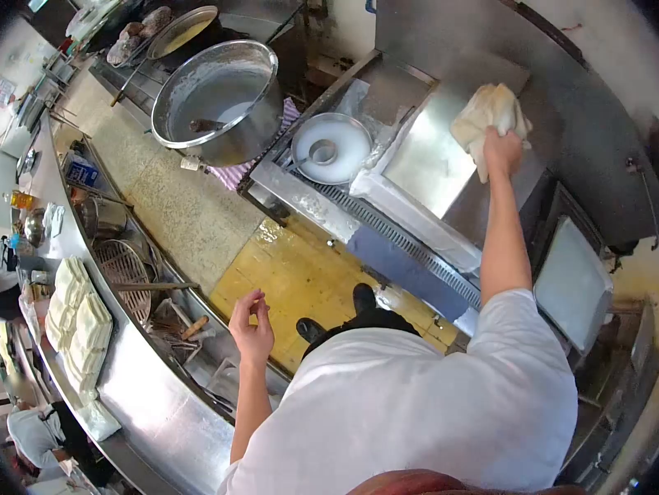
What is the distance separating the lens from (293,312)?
1460 mm

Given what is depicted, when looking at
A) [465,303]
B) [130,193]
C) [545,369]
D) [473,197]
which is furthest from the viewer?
[130,193]

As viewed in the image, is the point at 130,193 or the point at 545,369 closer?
the point at 545,369

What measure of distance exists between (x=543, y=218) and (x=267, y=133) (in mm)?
954

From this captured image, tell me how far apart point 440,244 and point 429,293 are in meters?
0.143

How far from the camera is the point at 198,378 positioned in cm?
122.8

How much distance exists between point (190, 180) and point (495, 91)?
5.939 feet

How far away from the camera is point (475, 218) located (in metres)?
0.529

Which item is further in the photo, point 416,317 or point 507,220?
point 416,317

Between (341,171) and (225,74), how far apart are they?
49.6 cm

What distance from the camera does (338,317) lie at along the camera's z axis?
1418 millimetres

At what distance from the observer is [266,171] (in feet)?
2.403

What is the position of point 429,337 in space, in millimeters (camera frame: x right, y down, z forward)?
(601, 538, 1370)

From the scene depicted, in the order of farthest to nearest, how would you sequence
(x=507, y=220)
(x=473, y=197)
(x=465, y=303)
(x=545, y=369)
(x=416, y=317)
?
(x=416, y=317) → (x=465, y=303) → (x=473, y=197) → (x=507, y=220) → (x=545, y=369)

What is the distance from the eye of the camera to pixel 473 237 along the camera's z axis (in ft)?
1.828

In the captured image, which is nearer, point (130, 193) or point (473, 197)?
point (473, 197)

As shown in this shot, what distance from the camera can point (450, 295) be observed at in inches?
26.68

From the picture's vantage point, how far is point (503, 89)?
1.250 feet

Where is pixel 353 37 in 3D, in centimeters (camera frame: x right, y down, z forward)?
(14.4, -125.9, 113.5)

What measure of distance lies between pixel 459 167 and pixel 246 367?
103.7cm

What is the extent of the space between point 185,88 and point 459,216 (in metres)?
0.858

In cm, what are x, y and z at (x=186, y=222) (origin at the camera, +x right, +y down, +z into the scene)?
(-100.5, -17.7, 158.1)

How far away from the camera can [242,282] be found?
1.507 metres
